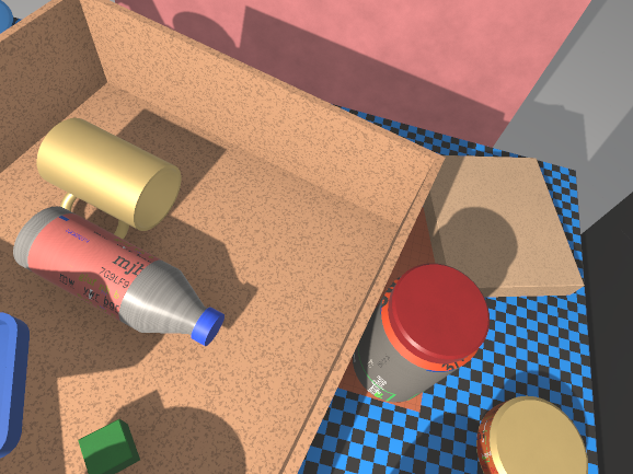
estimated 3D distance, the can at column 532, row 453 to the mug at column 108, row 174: 42.9 cm
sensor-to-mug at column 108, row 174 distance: 41.9 cm
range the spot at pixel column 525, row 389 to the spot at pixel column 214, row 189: 37.0 cm
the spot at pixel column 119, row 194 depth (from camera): 41.8 cm
